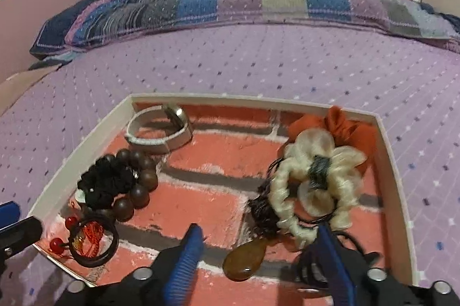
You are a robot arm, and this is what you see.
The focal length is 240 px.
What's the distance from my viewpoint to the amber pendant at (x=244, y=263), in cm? approximately 16.3 centimetres
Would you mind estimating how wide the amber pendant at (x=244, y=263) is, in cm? approximately 2.2 centimetres
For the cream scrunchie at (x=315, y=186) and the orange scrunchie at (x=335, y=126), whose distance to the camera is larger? the orange scrunchie
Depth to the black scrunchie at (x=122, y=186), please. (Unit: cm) approximately 19.2 centimetres
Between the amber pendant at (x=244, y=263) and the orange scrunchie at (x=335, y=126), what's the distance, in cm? approximately 16.0 centimetres
